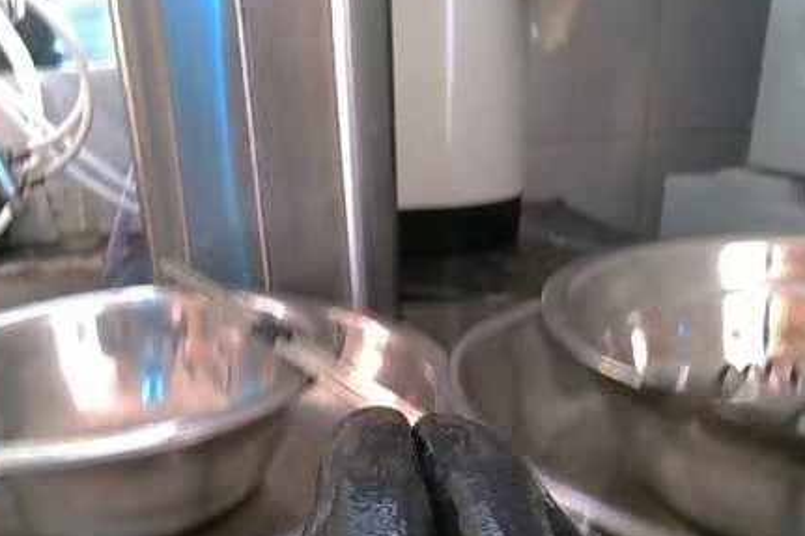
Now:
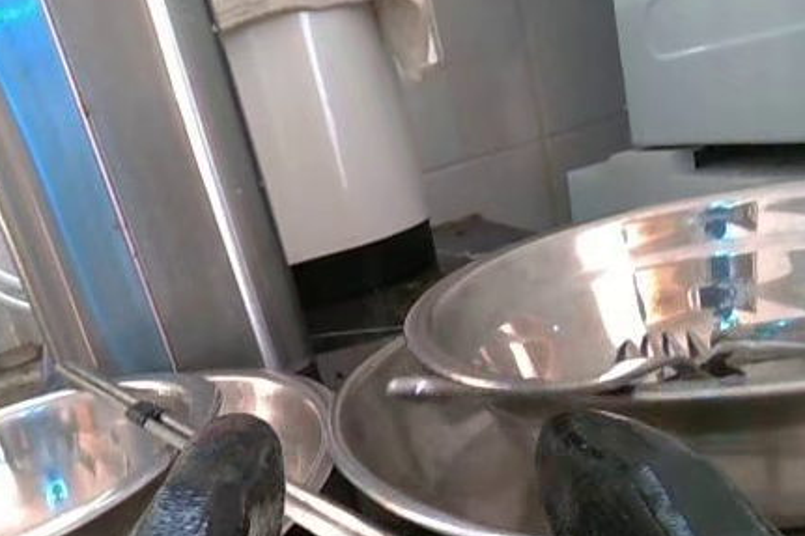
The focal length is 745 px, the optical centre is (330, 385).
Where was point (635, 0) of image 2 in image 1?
[797, 15]
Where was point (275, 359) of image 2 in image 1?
[364, 300]
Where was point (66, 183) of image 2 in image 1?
[203, 80]
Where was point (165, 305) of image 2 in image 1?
[272, 223]
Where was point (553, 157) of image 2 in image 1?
[652, 159]
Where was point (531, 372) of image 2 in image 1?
[646, 374]
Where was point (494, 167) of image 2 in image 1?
[589, 155]
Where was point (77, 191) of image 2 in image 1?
[213, 90]
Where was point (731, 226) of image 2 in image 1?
out of view
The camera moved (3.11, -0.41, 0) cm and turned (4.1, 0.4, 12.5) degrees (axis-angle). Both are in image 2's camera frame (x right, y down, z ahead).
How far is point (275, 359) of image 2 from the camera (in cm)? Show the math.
Match in image 1: (364, 300)
Lens distortion: small
With the camera's turn undone = (364, 300) rotated by (-4.1, -0.4, -12.5) degrees = (345, 349)
Shift in x = 345 - 275 = 70 px
Pixels from centre = 345 - 330 = 15 px
Depth = (focal length × move right - pixels from centre × move ahead) / shift = (745 × 3.11 - 15 × 0) / 70 = (2316.95 - 0) / 70 = 2316.95 / 70 = 33.1 cm
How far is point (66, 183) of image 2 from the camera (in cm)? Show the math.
Match in image 1: (203, 80)
Lens distortion: small
With the camera's turn undone = (203, 80) rotated by (-4.1, -0.4, -12.5) degrees = (145, 174)
Shift in x = 145 - 66 = 79 px
Pixels from centre = 145 - 330 = -185 px
Depth = (focal length × move right - pixels from centre × move ahead) / shift = (745 × 3.11 - (-185) × 0) / 79 = (2316.95 - 0) / 79 = 2316.95 / 79 = 29.3 cm
